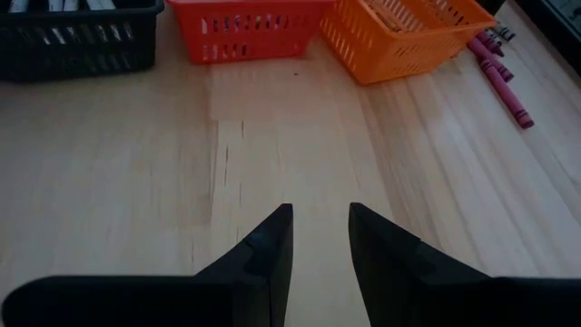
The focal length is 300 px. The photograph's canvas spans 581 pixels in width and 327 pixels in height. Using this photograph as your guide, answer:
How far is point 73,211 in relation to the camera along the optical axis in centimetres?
14.8

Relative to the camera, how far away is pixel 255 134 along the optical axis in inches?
7.66

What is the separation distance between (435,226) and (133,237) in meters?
0.17

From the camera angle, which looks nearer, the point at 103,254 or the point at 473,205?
the point at 103,254

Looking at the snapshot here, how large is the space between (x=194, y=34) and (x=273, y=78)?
64 millimetres

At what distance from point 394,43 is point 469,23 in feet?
0.32

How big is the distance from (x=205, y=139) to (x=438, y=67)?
0.742ft

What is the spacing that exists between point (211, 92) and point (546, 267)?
0.25 metres

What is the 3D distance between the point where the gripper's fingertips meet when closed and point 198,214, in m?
0.08

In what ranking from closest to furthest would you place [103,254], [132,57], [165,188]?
[103,254] → [165,188] → [132,57]

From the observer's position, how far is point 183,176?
169 millimetres

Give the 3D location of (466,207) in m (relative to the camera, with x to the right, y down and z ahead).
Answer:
(0.116, 0.028, 0.197)

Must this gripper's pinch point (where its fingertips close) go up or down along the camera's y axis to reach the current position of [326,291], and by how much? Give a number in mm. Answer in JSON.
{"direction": "down", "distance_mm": 47}

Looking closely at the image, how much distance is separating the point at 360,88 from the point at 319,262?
14.5 centimetres

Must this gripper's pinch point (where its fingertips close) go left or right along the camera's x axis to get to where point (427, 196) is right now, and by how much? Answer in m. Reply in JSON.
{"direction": "right", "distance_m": 0.078}

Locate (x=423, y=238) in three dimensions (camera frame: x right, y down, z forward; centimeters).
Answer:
(7.9, 4.5, 17.9)

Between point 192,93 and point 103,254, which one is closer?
point 103,254

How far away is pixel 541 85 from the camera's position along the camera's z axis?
29.4 centimetres

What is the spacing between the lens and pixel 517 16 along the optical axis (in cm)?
36.2

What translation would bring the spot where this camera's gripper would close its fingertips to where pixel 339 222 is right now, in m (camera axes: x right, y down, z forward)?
(0.016, 0.015, 0.064)

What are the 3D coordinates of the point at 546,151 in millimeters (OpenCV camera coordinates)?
(211, -12, 243)

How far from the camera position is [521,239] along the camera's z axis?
193mm

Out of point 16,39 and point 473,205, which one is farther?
point 473,205

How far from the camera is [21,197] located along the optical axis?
0.15m

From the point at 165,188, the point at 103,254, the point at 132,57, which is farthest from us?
the point at 132,57

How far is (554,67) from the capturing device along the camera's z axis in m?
0.32

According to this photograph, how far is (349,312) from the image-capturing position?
14.9cm
